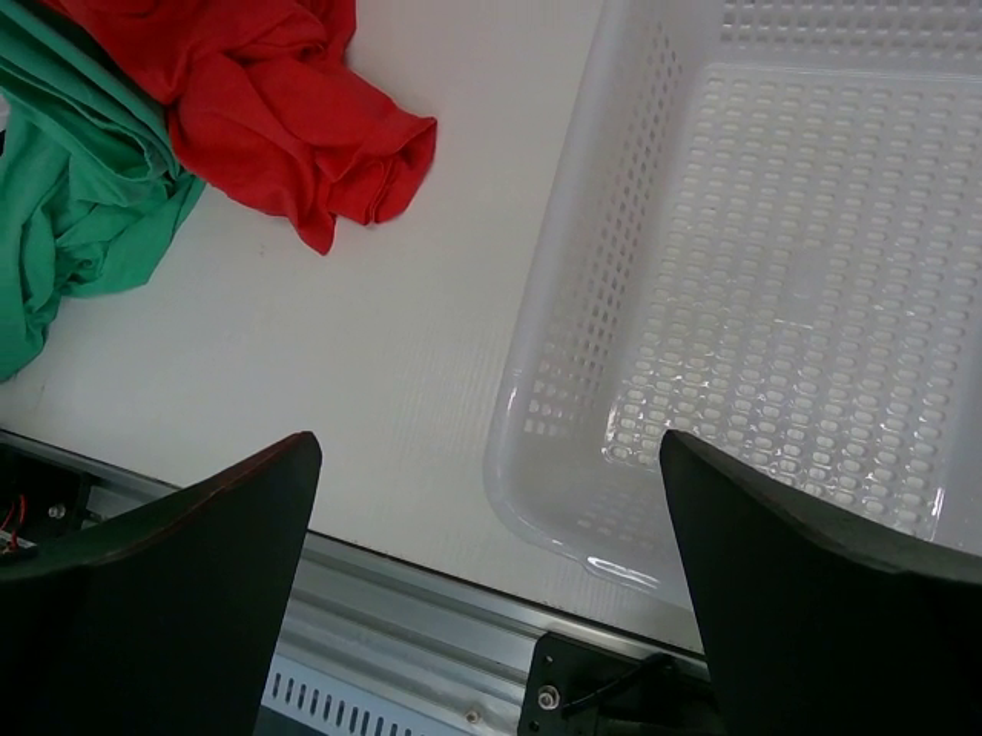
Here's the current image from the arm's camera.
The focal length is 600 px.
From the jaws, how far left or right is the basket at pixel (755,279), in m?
Right 0.161 meters.
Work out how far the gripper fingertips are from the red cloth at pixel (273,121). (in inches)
14.1 inches.
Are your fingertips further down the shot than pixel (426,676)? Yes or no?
No.
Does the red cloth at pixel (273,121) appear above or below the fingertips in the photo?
Above.
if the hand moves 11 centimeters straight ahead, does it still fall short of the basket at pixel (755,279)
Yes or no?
Yes.
